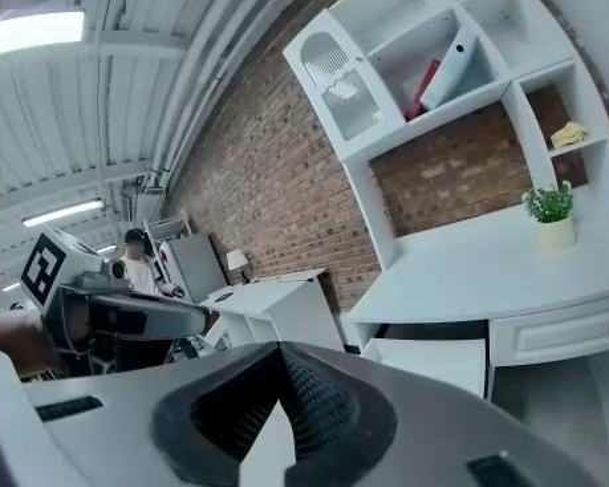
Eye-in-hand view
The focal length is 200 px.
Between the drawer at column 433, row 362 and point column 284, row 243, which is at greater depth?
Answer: point column 284, row 243
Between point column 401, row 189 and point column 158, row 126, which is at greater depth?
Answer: point column 158, row 126
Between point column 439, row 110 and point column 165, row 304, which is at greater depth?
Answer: point column 439, row 110
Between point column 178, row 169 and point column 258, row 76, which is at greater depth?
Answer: point column 178, row 169
